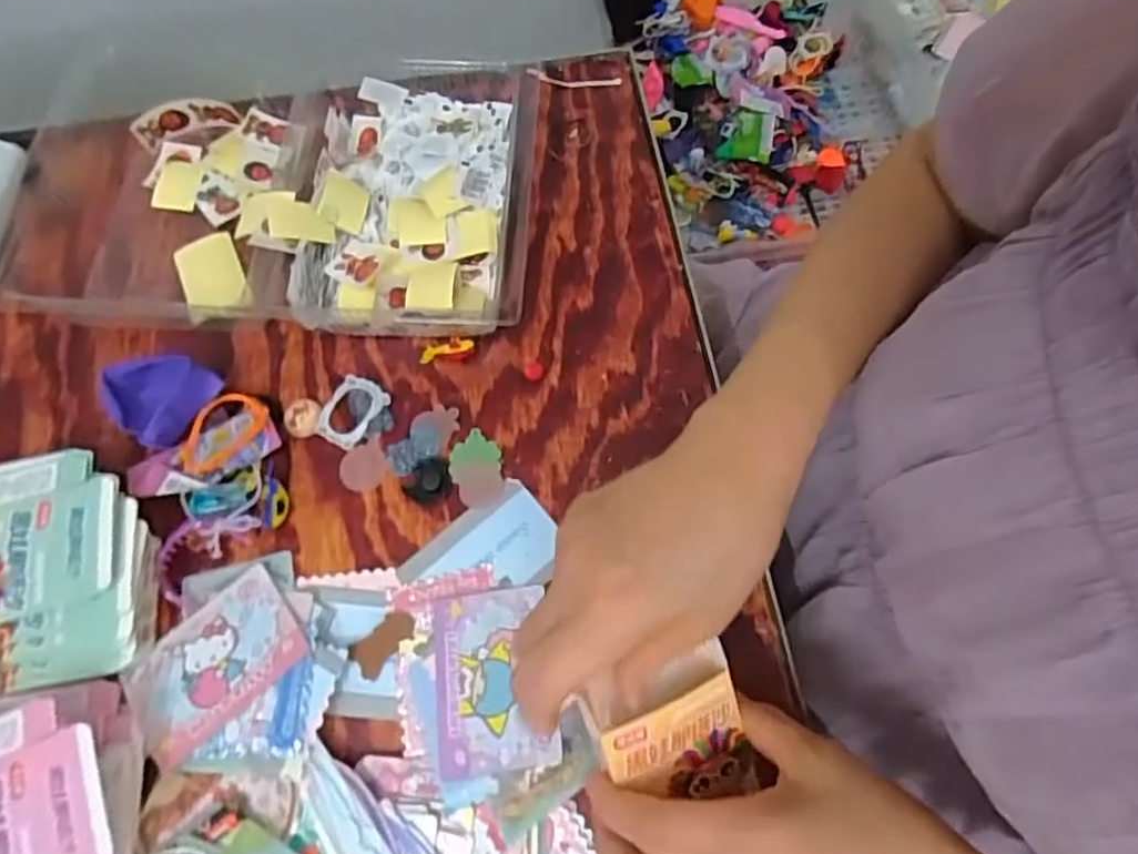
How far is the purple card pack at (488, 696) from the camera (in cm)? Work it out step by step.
Endpoints: (494, 588), (494, 778)
Actual span ~ 10.3 cm
Apparent span = 778 - 588 = 190 px
Focal length ~ 710 px
Depth = focal length * actual span / apparent span = 710 * 10.3 / 190 = 38.5 cm
